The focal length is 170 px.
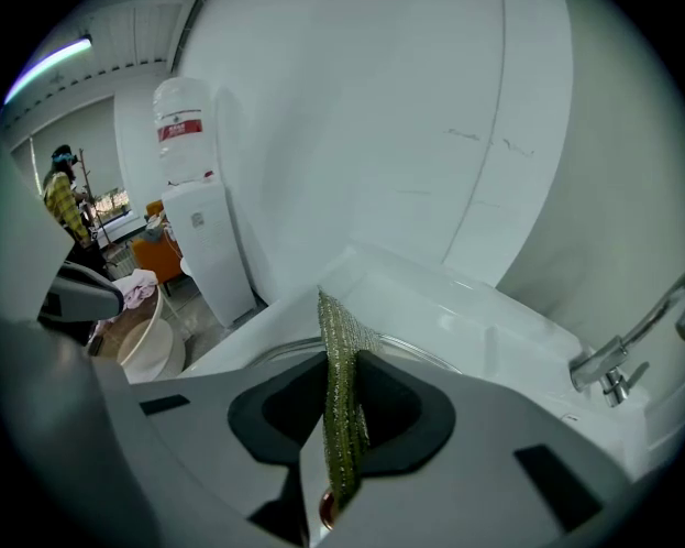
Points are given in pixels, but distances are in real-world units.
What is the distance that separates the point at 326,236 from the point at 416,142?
0.274 metres

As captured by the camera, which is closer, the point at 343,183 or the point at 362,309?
the point at 362,309

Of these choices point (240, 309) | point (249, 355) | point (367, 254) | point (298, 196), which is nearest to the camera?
point (249, 355)

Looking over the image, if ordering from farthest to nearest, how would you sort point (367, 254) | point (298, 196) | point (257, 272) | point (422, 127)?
point (257, 272)
point (298, 196)
point (367, 254)
point (422, 127)

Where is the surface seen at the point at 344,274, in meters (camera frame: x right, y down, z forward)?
(0.004, 0.001, 0.270)

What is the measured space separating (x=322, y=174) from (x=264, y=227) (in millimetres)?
377

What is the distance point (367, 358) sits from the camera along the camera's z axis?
91 millimetres

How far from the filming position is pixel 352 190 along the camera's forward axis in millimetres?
296

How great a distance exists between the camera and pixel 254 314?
1088mm

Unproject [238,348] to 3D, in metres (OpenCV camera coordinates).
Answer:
(-0.110, 0.079, 0.150)

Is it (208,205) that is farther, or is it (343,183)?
(208,205)

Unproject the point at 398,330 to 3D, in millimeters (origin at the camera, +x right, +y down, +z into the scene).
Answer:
(75, 77, 211)

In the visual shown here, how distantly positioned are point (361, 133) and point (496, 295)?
13.66 inches

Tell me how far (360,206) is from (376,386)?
0.294 meters

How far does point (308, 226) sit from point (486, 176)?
0.387 meters

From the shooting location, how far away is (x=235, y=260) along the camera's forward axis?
85.5 centimetres

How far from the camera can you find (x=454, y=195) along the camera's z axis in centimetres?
19.4

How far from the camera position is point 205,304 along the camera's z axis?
1089mm

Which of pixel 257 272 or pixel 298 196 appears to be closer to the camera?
pixel 298 196

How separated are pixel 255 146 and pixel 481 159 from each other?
58.5 centimetres

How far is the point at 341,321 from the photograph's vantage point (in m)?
0.110

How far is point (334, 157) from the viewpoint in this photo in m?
0.284

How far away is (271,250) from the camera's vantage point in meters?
0.638
